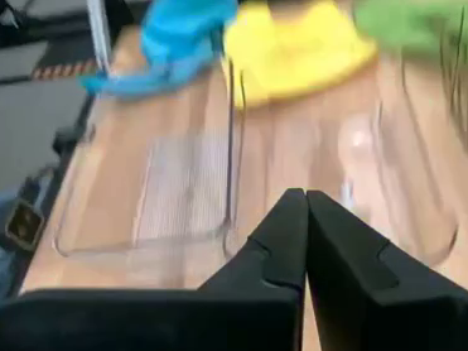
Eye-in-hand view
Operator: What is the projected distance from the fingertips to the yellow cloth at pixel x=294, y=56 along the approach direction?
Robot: 44.2 centimeters.
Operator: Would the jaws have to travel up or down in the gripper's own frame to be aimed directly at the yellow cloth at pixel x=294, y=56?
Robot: Down.
